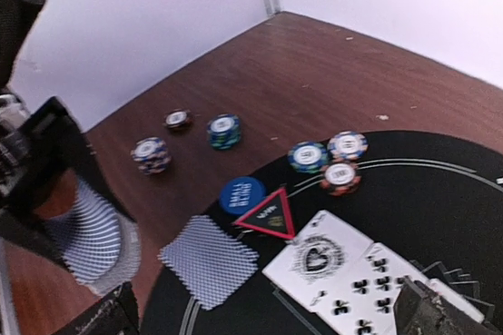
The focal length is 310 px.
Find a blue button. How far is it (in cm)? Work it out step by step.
Pixel: (243, 192)
Endpoints: (225, 211), (257, 179)
Size in the image = √((257 − 225)² + (211 − 179)²) = 45 px
Physical size ≈ 4.9 cm
Distance from the camera = focal length × physical size ÷ size in the image = 310 × 4.9 ÷ 45 = 33.8 cm
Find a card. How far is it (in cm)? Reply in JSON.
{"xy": [324, 250], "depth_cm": 26.7}
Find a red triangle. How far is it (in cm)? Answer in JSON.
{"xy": [277, 200], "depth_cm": 30.6}
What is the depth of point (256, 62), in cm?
51.5
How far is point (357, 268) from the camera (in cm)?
24.8
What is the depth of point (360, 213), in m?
0.29
